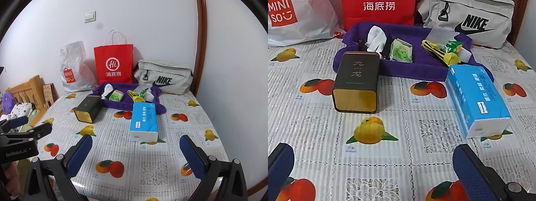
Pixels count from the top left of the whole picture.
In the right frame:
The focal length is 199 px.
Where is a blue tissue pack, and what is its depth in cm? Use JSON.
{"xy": [476, 103], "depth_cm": 31.9}
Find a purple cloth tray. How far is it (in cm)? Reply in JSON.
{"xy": [409, 67], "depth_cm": 43.9}
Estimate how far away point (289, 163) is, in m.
0.100
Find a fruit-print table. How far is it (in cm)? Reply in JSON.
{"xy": [377, 156], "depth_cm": 30.9}
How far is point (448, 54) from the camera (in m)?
0.421
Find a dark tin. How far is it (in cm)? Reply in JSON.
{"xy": [357, 83], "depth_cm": 34.7}
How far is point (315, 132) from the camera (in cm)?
34.3
